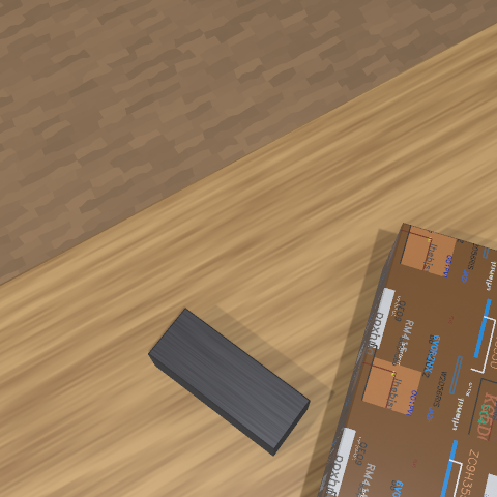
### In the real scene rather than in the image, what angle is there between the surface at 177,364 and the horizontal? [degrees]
0

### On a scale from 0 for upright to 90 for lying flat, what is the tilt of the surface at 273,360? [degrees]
90

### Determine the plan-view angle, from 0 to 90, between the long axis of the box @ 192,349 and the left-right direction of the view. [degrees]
37

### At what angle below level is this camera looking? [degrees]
70

